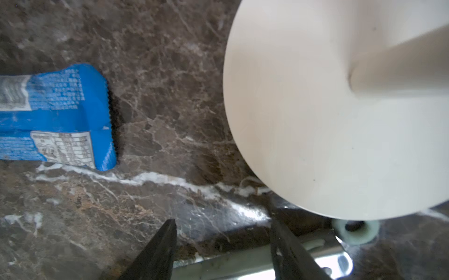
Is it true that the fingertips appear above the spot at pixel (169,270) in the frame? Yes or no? yes
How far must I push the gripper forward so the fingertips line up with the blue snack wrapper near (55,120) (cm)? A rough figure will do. 3 cm
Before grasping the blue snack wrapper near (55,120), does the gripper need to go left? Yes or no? yes
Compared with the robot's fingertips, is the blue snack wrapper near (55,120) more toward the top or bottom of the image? top
